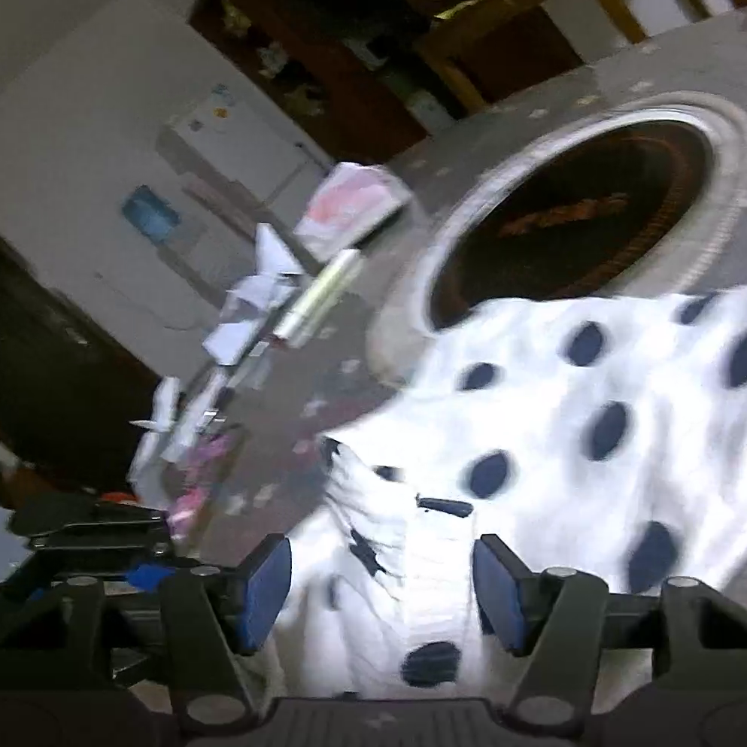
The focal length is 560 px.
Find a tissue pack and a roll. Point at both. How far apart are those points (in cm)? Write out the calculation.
Tissue pack: pixel (354, 203), depth ≈ 60.6 cm
Roll: pixel (320, 293), depth ≈ 62.7 cm
Offset in the image plane ≈ 11.0 cm
Depth offset = 62.7 − 60.6 = 2.1 cm
Total distance = √(offset in the image plane² + depth offset²) = √(11.0² + 2.1²) = 11.2 cm
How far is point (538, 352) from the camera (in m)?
0.226
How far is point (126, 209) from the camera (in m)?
3.294
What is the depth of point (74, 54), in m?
2.897
